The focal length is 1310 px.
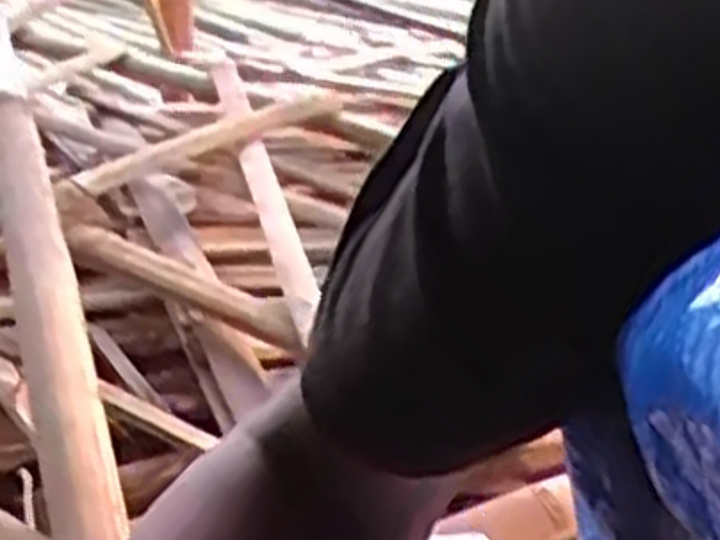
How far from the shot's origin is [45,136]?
36.78 inches

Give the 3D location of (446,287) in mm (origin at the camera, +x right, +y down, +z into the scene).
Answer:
(21, 4, 320)

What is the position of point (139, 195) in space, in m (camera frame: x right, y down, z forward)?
(-0.152, -0.052, 0.894)

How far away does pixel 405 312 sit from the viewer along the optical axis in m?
0.332

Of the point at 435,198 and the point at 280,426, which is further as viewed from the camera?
the point at 280,426

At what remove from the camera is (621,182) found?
305mm

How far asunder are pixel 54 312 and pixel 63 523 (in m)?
0.154

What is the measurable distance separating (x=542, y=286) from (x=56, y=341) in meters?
0.429

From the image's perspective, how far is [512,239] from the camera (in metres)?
0.303

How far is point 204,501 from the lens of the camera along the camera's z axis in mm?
367

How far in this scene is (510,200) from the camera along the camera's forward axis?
0.300 m

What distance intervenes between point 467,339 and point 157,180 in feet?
2.079

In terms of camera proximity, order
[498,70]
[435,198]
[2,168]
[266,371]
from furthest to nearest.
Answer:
[2,168] → [266,371] → [435,198] → [498,70]

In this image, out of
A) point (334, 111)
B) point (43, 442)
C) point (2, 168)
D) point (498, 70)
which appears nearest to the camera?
point (498, 70)

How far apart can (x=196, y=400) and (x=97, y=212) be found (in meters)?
0.204

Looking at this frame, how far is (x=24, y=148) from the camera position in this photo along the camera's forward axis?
887 millimetres

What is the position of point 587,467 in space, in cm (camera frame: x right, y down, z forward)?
(6.6, 5.8, 39.0)

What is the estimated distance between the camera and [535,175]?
29.9 centimetres

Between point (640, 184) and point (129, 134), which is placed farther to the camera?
point (129, 134)

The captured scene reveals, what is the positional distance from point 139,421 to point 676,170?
1.571ft

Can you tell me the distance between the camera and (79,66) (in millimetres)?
1131

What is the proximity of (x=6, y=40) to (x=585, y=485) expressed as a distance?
76.9cm

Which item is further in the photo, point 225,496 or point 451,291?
point 225,496
